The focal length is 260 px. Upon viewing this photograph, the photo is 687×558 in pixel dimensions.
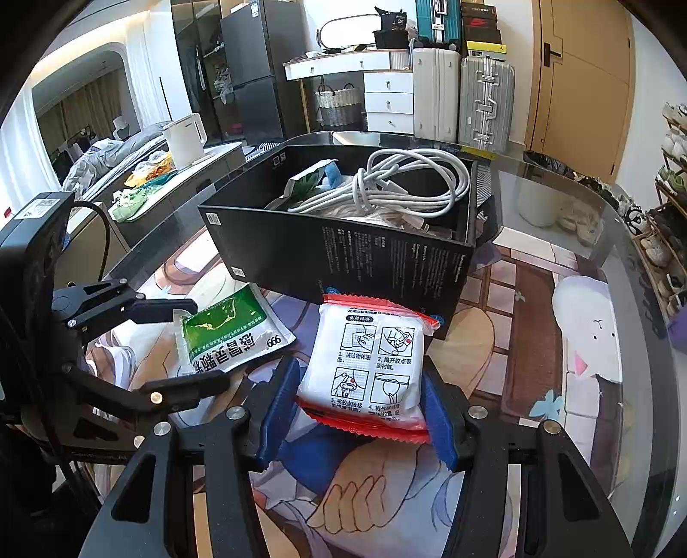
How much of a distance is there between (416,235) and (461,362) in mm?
86

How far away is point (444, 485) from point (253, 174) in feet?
0.866

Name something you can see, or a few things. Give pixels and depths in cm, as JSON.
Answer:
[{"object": "black box", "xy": [343, 258], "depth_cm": 14.4}]

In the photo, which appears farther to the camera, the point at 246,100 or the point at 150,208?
the point at 246,100

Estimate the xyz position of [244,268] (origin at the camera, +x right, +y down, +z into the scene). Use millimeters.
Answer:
(-88, -22, 193)

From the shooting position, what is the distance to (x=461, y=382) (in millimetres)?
142

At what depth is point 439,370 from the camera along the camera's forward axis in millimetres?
149

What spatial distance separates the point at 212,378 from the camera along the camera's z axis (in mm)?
124

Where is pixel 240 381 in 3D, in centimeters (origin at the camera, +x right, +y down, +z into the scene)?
(-7.4, 5.4, 15.1)

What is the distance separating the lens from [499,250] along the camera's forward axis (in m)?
0.216

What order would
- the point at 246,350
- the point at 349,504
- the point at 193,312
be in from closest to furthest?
the point at 349,504 < the point at 246,350 < the point at 193,312

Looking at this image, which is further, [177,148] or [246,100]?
[246,100]

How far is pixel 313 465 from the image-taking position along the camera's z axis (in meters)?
0.118

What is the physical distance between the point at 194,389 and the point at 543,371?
0.204 meters

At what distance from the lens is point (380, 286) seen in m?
0.149

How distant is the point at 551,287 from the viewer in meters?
0.182

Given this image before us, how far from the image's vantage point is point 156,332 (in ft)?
0.587

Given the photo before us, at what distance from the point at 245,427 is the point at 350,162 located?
0.758 feet
